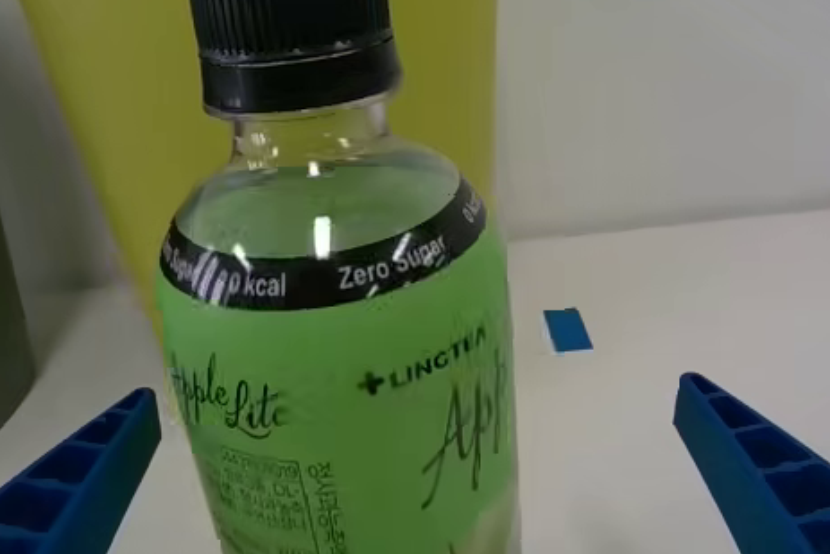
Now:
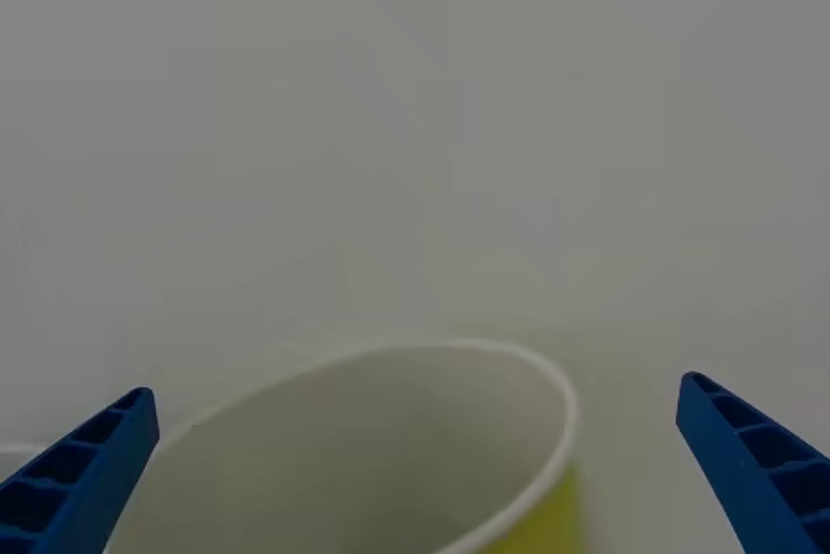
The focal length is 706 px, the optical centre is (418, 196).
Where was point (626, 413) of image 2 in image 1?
out of view
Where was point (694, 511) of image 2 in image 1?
[595, 104]
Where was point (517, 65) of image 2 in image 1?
out of view
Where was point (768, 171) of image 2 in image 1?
out of view
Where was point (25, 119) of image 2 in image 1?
out of view
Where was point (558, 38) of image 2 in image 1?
out of view
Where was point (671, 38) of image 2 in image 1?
out of view
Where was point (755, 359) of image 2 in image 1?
out of view
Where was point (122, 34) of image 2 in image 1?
out of view
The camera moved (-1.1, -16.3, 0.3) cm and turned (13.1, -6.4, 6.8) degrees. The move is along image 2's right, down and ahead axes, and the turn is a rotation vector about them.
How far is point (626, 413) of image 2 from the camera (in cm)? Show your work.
Same point in image 1: out of view, so can't triangulate
Estimated depth ≈ 40.3 cm
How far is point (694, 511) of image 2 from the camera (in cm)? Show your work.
Same point in image 1: (595, 104)
Lens distortion: small
With the camera's turn undone = (595, 104) rotated by (-13.1, 6.4, -6.8) degrees = (677, 240)
Shift in y = 240 − 511 = -271 px
Pixels from centre = 240 − 196 = 44 px
Depth = (focal length × move down − pixels from centre × move ahead) / shift = (706 × (-16.3) − 44 × 0.3) / (-271) = (-11507.8 − 13.2) / (-271) = -11521 / (-271) = 42.5 cm
